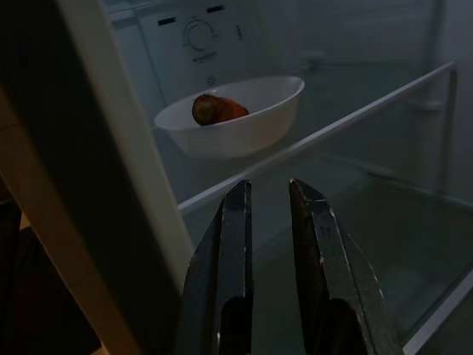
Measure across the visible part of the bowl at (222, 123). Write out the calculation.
Actual size ≈ 12.7 cm
Edges: (171, 137), (297, 103)
Size in pixels = √((297 − 171)² + (137 − 103)²) = 131 px
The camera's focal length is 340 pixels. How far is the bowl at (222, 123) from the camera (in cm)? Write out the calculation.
Distance from the camera = focal length × actual size ÷ size in pixels = 340 × 12.7 ÷ 131 = 33.0 cm
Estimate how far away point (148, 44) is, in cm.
52.7
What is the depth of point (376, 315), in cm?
6.2
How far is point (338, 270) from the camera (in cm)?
7.0
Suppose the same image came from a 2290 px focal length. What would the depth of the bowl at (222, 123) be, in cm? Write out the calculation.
Distance from the camera = focal length × actual size ÷ size in pixels = 2290 × 12.7 ÷ 131 = 222.0 cm
